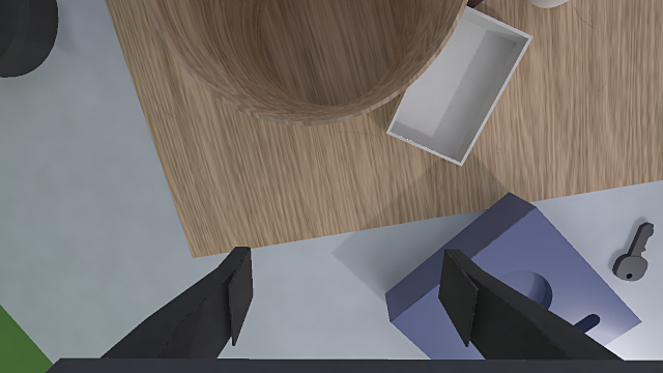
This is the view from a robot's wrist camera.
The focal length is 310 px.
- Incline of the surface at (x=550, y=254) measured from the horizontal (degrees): 0
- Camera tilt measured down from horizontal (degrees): 75
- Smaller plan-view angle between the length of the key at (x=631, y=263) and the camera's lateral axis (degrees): 82
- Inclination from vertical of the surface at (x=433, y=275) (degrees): 0
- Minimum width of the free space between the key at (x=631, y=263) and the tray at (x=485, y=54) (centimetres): 13.0
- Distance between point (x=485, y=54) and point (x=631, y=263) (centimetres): 17.2
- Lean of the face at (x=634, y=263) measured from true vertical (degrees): 90
